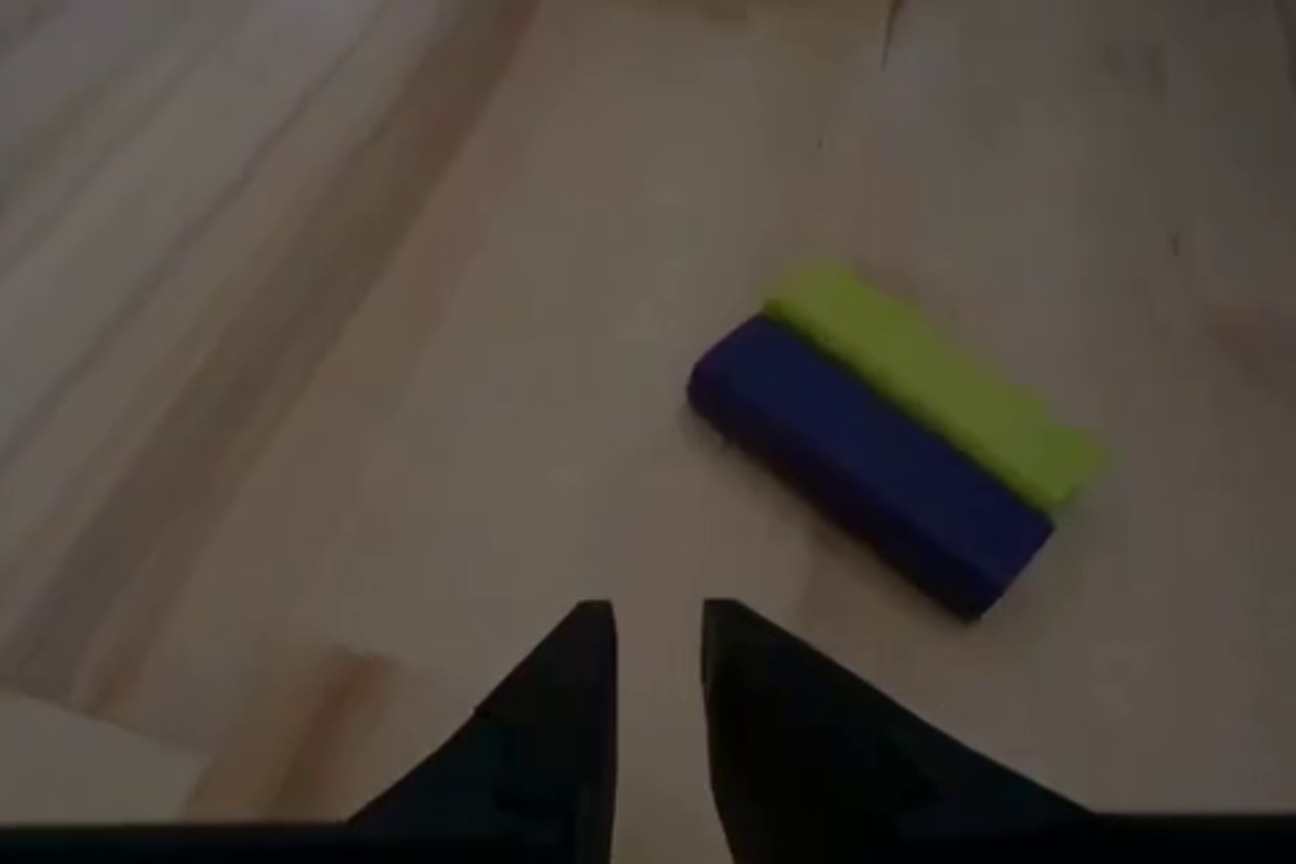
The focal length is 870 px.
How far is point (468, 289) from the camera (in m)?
0.213
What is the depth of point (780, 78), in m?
0.271
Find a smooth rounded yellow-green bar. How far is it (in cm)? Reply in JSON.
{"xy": [988, 414], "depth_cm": 18.2}
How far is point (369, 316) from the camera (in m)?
0.206
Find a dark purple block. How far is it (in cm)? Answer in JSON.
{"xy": [870, 465], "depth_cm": 17.2}
